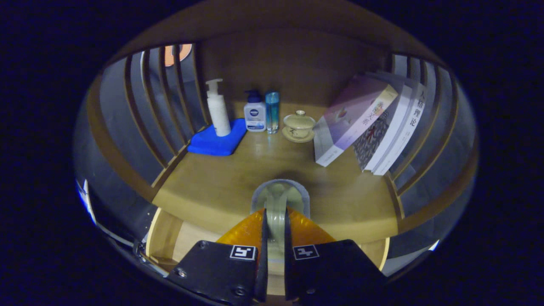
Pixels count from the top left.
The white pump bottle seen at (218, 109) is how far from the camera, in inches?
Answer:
12.1 inches
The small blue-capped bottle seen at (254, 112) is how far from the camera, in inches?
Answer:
13.1 inches
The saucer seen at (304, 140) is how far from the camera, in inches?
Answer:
13.0 inches
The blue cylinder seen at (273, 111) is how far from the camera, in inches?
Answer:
12.8 inches
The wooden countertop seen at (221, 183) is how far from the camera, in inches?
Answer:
9.7 inches
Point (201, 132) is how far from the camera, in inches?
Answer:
13.4 inches
